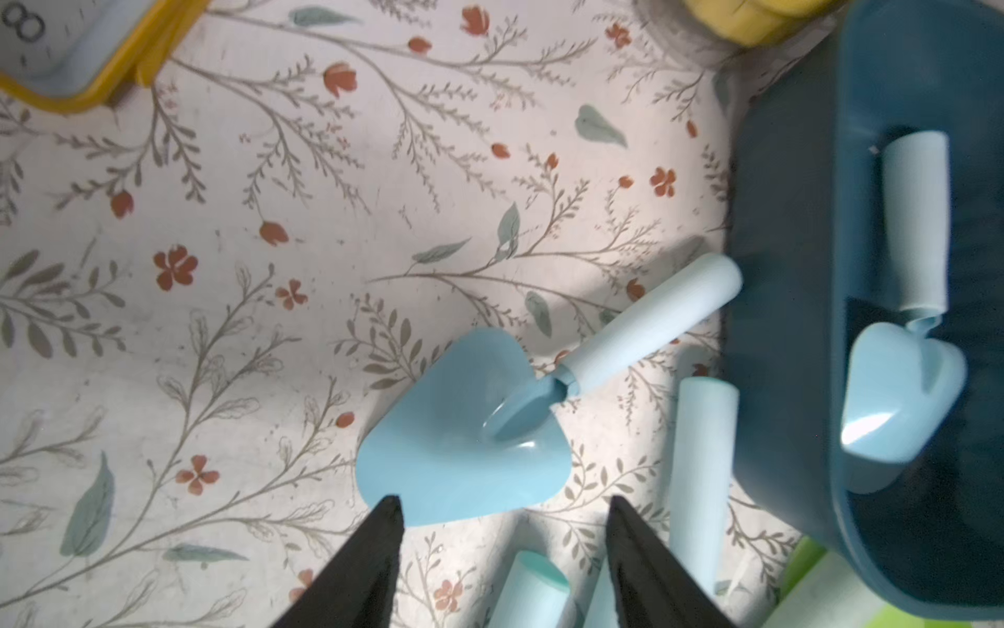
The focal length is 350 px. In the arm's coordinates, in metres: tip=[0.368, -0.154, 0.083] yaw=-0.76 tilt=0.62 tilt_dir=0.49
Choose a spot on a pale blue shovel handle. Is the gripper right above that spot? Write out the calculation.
Pale blue shovel handle: at (688, 297)
Spot straight below the gripper: (476, 465)
Gap right in the picture ≈ 0.098 m
Gap up in the picture ≈ 0.065 m
Picture right, in the arm's axes = (cos(yaw), sin(yaw)) = (cos(-0.76), sin(-0.76)) = (0.725, -0.689)
Picture up, in the arm's axes = (-sin(yaw), cos(yaw)) = (0.689, 0.725)
Move = gap right · picture right + gap up · picture up = 0.098 · (0.725, -0.689) + 0.065 · (0.689, 0.725) = (0.116, -0.020) m
Target = tip + move = (0.368, -0.154) + (0.116, -0.020) = (0.484, -0.174) m
Length of the move = √(0.116² + (-0.020)²) = 0.118 m
Lined up (within 0.02 m)? 0.118 ≥ 0.02, so no
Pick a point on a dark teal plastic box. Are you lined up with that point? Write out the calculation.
Dark teal plastic box: at (908, 70)
Spot straight below the gripper: (476, 465)
Gap right in the picture ≈ 0.226 m
Gap up in the picture ≈ 0.180 m
Picture right, in the arm's axes = (cos(yaw), sin(yaw)) = (cos(-0.76), sin(-0.76)) = (0.725, -0.689)
Picture up, in the arm's axes = (-sin(yaw), cos(yaw)) = (0.689, 0.725)
Move = gap right · picture right + gap up · picture up = 0.226 · (0.725, -0.689) + 0.180 · (0.689, 0.725) = (0.288, -0.025) m
Target = tip + move = (0.368, -0.154) + (0.288, -0.025) = (0.656, -0.179) m
Length of the move = √(0.288² + (-0.025)²) = 0.289 m
Lined up (within 0.02 m)? 0.289 ≥ 0.02, so no
